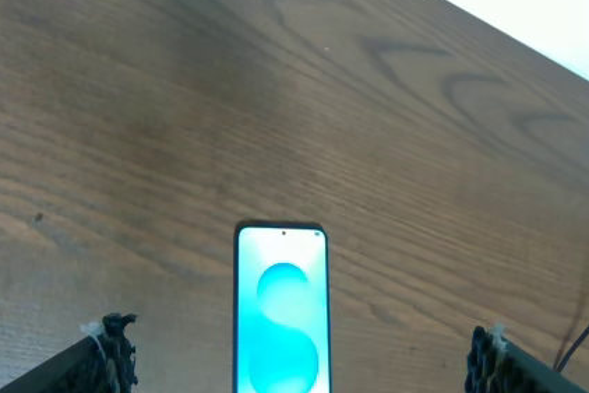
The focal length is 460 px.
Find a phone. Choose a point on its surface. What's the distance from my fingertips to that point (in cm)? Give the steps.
Where the fingertips would meet: pixel (299, 359), depth: about 9.5 cm
Phone: pixel (282, 323), depth: about 33.6 cm
Ahead = object depth - fingertip depth = 33.6 - 9.5 = 24.1 cm
Right of the fingertips: about -1.5 cm
Down from the fingertips: about 5.9 cm
Total distance = sqrt(ahead^2 + right^2 + down^2) = sqrt(24.1^2 + (-1.5)^2 + 5.9^2) = 24.9 cm
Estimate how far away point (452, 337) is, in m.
0.41
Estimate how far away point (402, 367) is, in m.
0.38
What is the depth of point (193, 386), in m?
0.31
